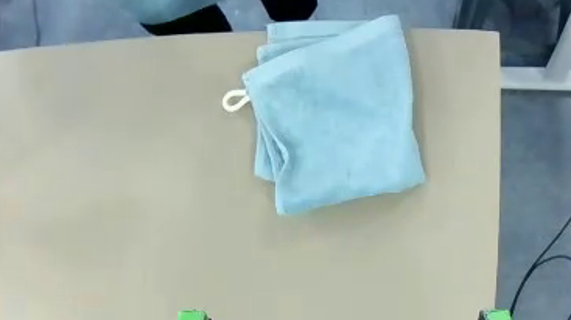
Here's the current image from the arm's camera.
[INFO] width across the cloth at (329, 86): 16 centimeters.
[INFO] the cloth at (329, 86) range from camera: 58 centimeters.
